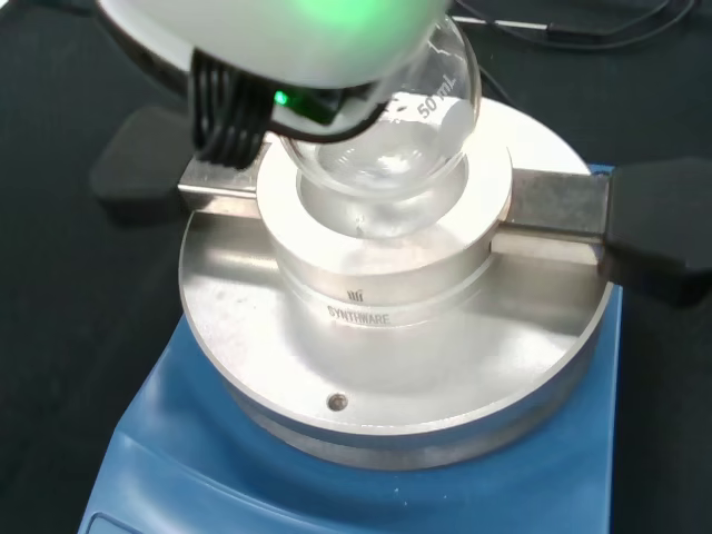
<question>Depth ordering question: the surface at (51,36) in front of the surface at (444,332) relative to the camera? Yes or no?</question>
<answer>no</answer>
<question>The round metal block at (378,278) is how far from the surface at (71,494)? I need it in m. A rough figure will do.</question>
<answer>0.17 meters</answer>
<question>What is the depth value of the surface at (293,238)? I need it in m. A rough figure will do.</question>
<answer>Close to 0.20 meters.</answer>
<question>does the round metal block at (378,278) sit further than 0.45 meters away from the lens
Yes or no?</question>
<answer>no</answer>
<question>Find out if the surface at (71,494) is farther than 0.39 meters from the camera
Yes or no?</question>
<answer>no</answer>
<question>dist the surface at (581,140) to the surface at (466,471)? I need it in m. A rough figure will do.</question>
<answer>It comes to 0.23 meters.</answer>
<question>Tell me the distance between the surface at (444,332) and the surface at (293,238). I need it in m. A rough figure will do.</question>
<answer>Close to 0.05 meters.</answer>
